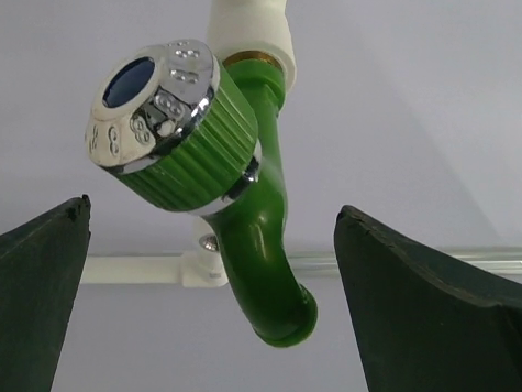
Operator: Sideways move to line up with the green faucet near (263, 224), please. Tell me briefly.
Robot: Roughly 0.016 meters to the right.
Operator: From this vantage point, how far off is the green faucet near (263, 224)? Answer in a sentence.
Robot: It's roughly 0.122 meters from the lens.
